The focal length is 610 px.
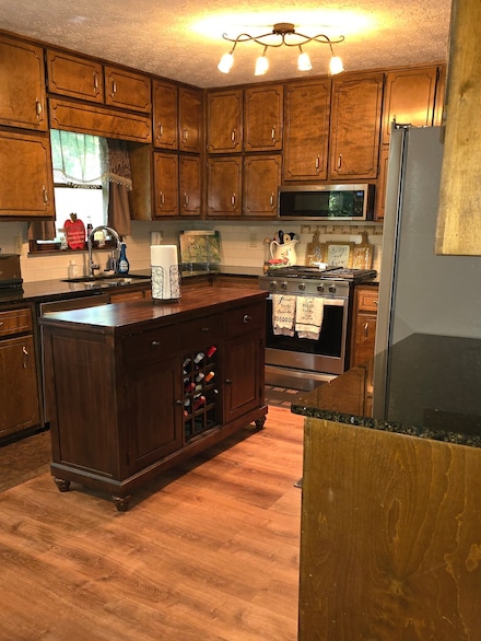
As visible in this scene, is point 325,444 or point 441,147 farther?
point 441,147

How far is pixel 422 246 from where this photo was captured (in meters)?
2.56

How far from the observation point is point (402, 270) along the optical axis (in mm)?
2621

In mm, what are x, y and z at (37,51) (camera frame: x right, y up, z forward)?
(-1300, 1706, 4011)

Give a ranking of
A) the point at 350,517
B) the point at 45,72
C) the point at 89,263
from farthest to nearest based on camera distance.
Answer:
the point at 89,263, the point at 45,72, the point at 350,517

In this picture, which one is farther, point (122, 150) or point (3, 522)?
point (122, 150)

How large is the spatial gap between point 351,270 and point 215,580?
10.8 ft

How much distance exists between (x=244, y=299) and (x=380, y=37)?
6.10 ft

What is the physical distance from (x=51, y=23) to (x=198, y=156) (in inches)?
83.7

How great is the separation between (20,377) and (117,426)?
1161 mm

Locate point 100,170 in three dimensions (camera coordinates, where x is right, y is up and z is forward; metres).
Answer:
(-1.13, 1.19, 4.96)

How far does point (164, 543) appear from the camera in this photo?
100 inches

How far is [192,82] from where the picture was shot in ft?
17.5

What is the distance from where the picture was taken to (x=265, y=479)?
127 inches

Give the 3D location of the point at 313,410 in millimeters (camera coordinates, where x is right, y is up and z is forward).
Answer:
(179, -224, 1499)

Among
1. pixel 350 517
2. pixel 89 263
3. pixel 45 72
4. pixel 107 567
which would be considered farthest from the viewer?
pixel 89 263

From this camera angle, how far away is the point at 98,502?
9.58 ft

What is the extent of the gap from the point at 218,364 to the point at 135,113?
2.41 metres

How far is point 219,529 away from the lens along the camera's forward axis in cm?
266

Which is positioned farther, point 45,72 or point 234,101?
point 234,101

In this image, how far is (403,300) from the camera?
2.63m

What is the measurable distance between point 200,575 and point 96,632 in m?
0.48

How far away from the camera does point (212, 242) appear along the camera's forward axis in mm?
5948
